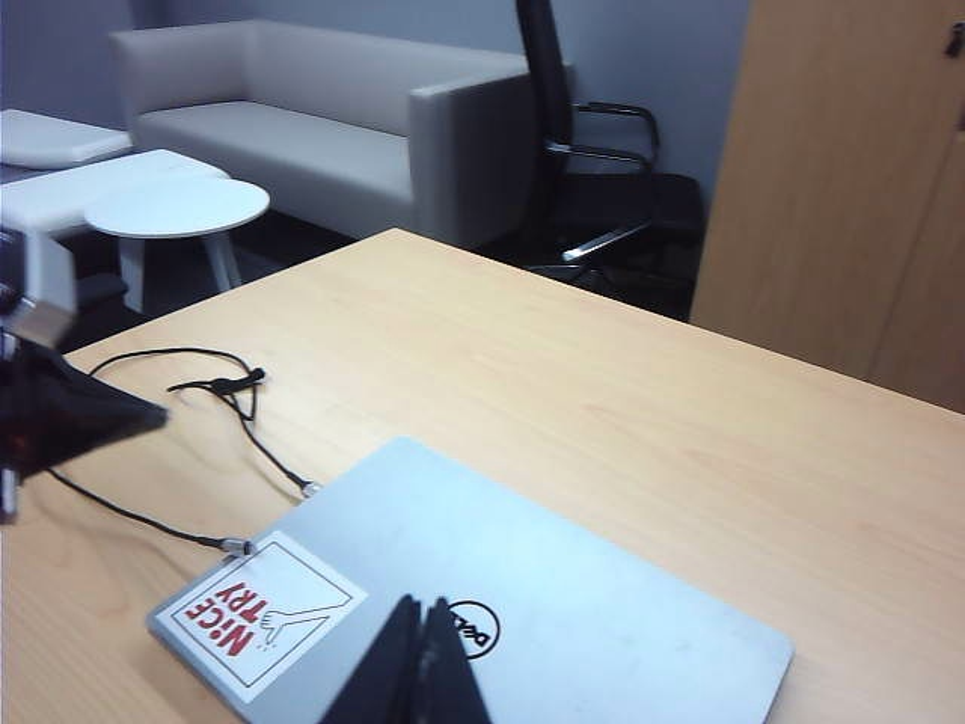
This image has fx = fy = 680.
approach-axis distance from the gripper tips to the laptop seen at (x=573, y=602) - 23 cm
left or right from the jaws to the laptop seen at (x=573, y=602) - right
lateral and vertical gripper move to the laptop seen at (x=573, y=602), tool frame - right by 6 cm, down by 27 cm
